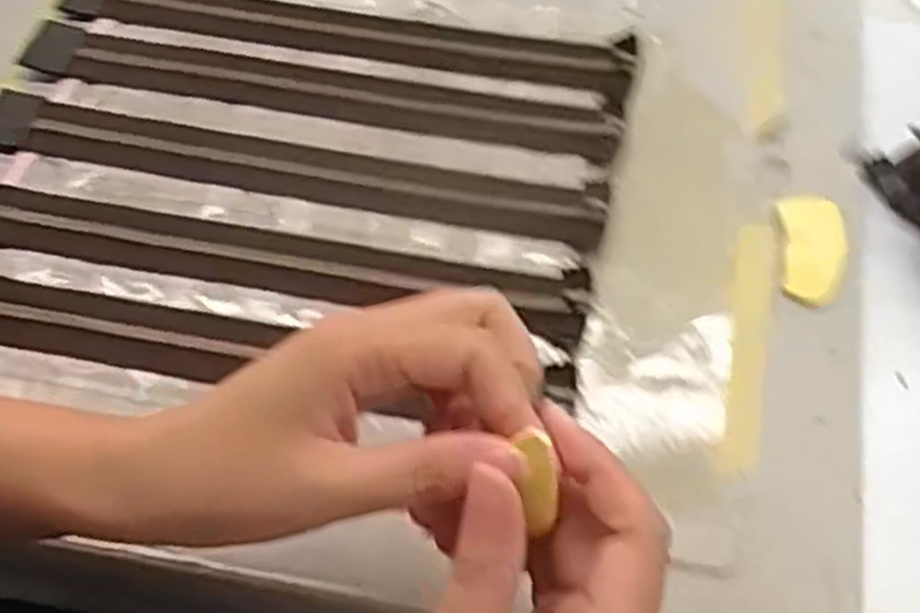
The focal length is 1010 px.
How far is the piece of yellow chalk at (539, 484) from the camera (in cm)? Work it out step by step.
Edges: (529, 427), (545, 536)
Actual size ≈ 3.2 cm
Size in the image = √((545 - 529)² + (536 - 427)²) = 110 px
Distance from the camera = focal length · actual size / size in the image = 1010 · 3.2 / 110 = 29.4 cm
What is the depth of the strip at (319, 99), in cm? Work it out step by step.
Edges: (28, 46), (617, 141)
Actual size ≈ 31.0 cm
Size in the image = √((617 - 28)² + (141 - 46)²) = 597 px
Distance from the camera = focal length · actual size / size in the image = 1010 · 31.0 / 597 = 52.4 cm
